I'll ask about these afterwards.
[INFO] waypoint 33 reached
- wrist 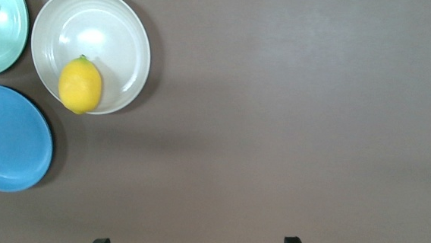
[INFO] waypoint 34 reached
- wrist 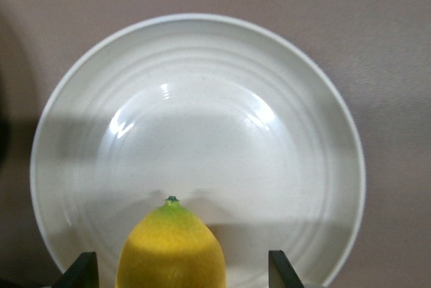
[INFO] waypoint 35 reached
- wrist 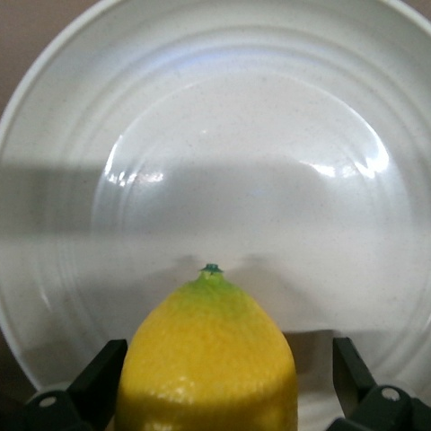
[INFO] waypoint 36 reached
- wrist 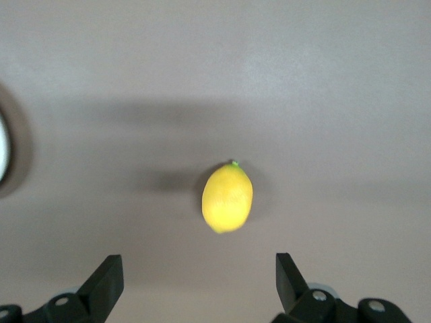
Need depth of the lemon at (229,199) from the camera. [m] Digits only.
0.278
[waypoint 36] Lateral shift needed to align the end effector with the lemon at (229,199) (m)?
right by 0.024
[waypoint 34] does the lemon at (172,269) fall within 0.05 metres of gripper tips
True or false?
True
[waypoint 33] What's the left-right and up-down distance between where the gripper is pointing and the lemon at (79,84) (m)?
left by 0.196 and up by 0.101
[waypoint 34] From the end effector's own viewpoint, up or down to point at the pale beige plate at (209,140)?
up
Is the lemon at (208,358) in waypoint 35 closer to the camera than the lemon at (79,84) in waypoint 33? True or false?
True
